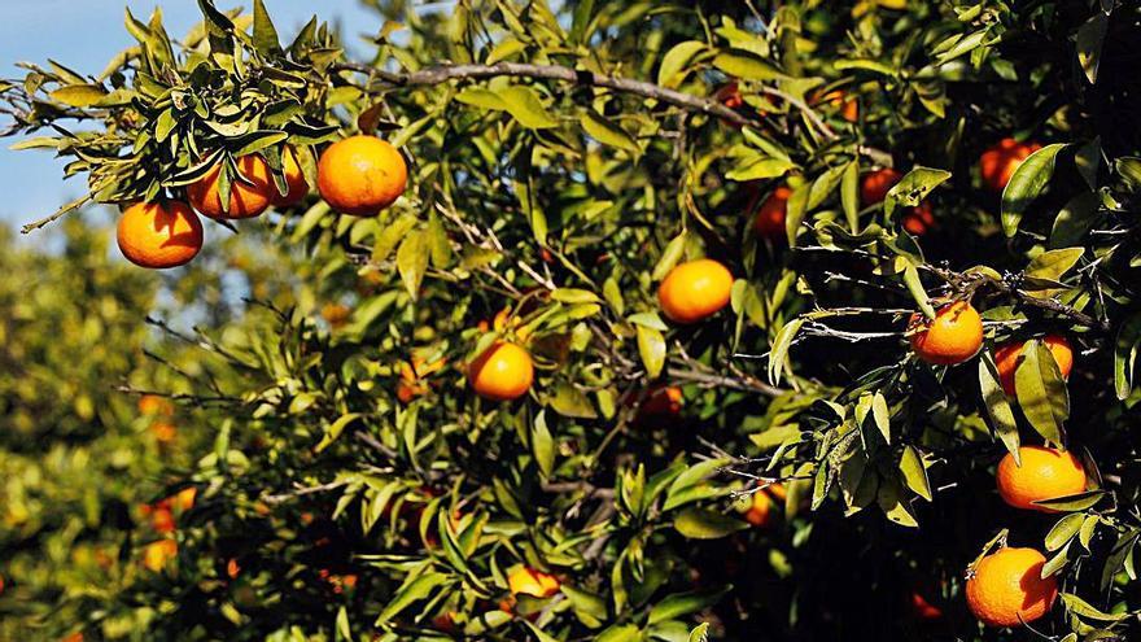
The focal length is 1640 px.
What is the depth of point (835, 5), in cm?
171.6
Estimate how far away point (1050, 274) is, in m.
1.049
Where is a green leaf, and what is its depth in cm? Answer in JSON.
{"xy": [997, 405], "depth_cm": 107.4}
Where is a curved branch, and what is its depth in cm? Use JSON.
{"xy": [600, 82], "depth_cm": 136.8}
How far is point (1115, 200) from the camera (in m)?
1.108
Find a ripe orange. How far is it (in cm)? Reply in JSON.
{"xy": [1010, 588], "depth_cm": 110.4}
